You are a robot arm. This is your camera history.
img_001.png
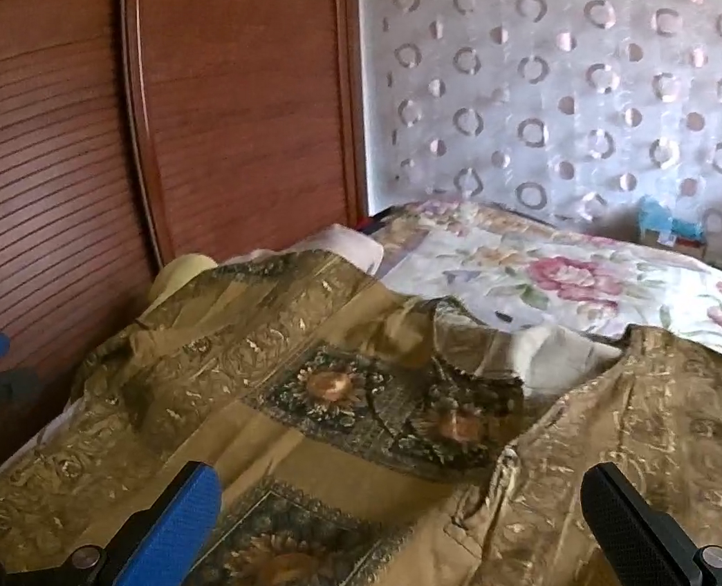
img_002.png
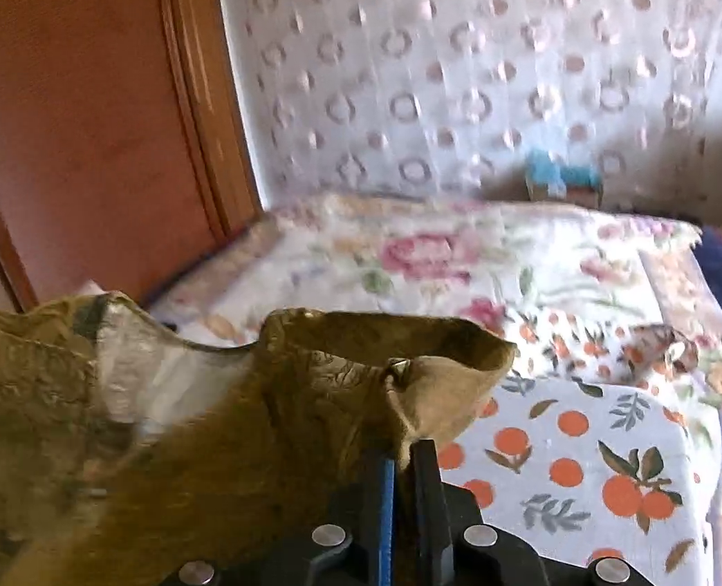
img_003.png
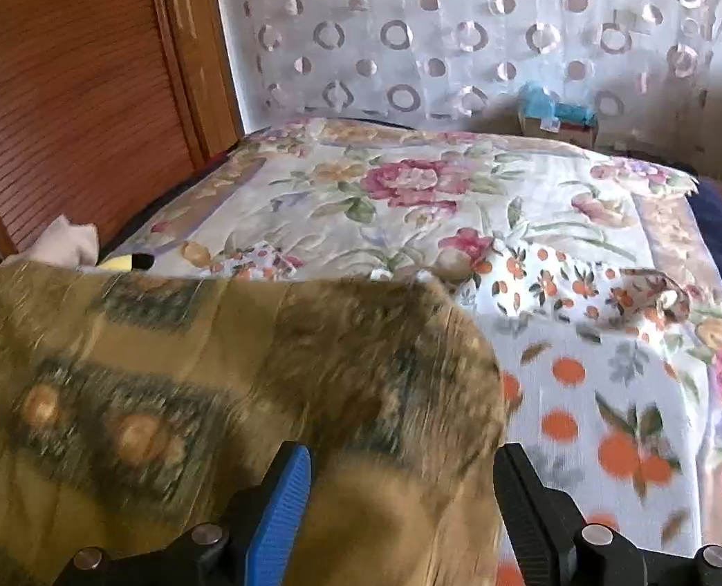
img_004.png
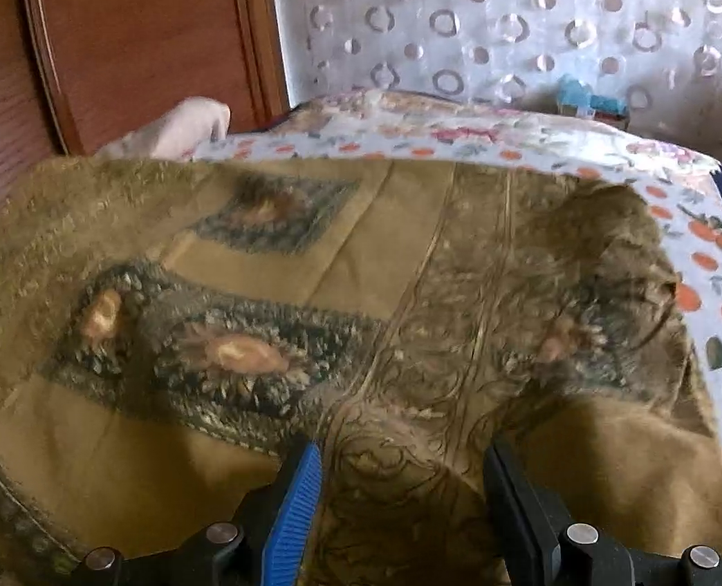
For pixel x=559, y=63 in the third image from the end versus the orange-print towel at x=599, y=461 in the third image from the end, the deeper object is pixel x=559, y=63 in the third image from the end.
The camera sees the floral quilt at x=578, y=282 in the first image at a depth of 99.9 cm.
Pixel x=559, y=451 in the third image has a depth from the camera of 22.6 cm.
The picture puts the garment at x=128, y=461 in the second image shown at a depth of 21.6 cm.
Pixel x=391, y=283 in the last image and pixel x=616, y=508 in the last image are 15.5 cm apart.
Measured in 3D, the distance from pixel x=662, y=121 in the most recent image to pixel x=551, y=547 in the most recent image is 214.2 cm.
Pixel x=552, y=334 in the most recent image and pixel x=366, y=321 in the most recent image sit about 8.7 cm from each other.
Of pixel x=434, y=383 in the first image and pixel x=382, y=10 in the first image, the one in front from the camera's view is pixel x=434, y=383 in the first image.
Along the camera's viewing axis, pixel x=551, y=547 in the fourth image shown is 6.4 cm out.
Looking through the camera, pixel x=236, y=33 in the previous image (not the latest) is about 181.0 cm away.
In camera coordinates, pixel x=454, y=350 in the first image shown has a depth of 34.0 cm.
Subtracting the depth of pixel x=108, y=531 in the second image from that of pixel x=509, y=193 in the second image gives 166.3 cm.
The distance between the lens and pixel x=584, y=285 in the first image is 98.0 cm.
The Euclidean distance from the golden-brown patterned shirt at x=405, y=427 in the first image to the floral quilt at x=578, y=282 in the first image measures 89.8 cm.
